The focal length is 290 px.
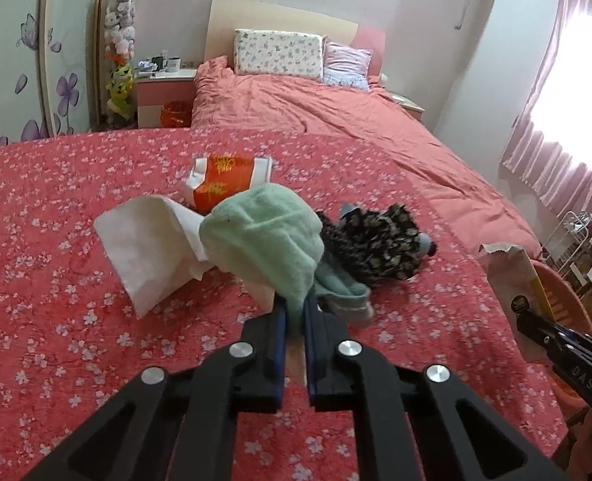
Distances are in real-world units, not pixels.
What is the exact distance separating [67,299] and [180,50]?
2.152m

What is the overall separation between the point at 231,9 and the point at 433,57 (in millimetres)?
1980

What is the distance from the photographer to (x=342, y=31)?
177.4 centimetres

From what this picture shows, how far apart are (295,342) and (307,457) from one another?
10.1 centimetres

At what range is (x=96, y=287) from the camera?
7.27 inches

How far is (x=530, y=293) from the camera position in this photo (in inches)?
6.31

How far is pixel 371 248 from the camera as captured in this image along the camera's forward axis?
22.5 centimetres

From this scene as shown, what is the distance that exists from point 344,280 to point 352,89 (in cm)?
201.2

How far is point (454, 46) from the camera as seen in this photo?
2097 millimetres

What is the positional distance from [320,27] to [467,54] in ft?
5.730

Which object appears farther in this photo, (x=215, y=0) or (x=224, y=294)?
(x=215, y=0)

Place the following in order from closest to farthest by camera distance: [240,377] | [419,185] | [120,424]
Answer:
[120,424]
[240,377]
[419,185]

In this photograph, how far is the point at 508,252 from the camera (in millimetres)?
164

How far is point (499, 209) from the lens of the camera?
3.337 ft

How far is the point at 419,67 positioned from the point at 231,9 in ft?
6.042

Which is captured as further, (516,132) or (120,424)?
(516,132)

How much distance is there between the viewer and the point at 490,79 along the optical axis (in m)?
1.994

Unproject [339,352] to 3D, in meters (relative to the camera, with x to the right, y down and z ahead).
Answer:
(0.012, 0.032, 0.076)

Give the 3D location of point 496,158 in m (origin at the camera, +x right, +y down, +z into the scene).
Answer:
(1.940, -0.760, 2.154)

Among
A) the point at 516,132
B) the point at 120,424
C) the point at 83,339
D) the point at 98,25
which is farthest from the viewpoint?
the point at 516,132

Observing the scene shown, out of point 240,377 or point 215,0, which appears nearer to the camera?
point 240,377

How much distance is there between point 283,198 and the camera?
0.374ft

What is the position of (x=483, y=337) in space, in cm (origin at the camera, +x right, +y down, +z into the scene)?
(18.7, 10.0, 22.9)
